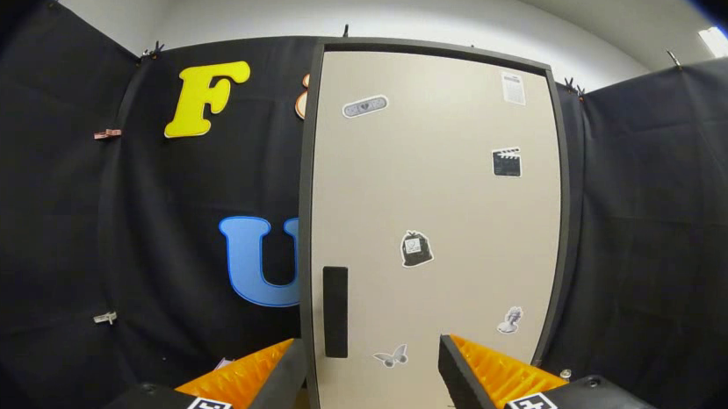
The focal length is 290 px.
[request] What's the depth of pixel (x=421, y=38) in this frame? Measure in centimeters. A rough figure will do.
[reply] 95
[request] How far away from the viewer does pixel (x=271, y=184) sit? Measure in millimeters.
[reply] 837
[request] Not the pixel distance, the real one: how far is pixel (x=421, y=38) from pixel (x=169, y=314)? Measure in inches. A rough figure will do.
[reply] 58
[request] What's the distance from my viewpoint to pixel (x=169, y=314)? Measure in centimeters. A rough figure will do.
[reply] 74
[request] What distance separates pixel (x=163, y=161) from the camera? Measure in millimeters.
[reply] 771
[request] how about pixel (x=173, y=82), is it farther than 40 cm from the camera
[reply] yes
